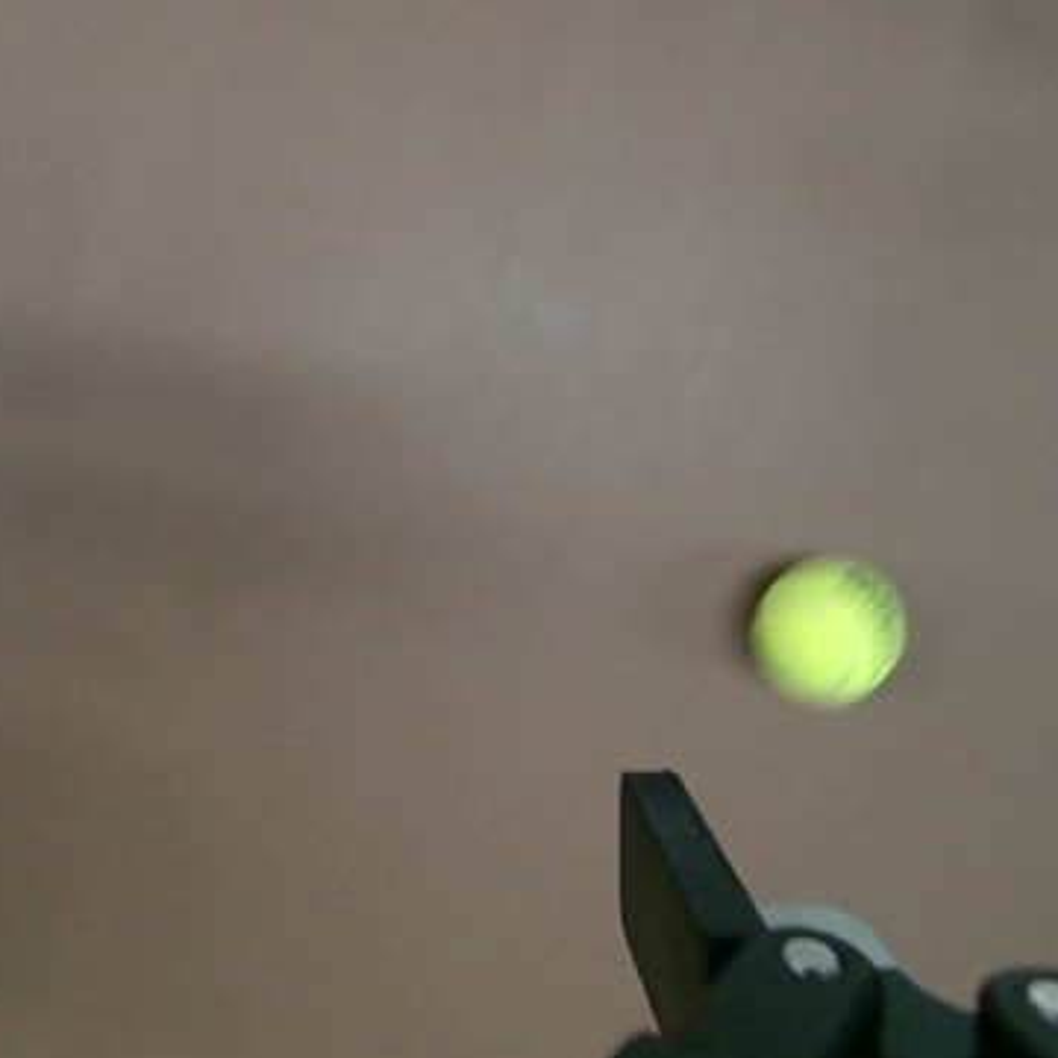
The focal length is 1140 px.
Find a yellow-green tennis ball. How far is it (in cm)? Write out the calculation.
Pixel: (830, 621)
Opposite edges: (778, 579), (879, 681)
Apparent span = √((879 − 778)² + (681 − 579)²) = 144 px
True span ≈ 6.5 cm
Distance = focal length × true span / apparent span = 1140 × 6.5 / 144 = 51.5 cm
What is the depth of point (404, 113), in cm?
58.7
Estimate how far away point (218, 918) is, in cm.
60.2
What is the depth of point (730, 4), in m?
0.585
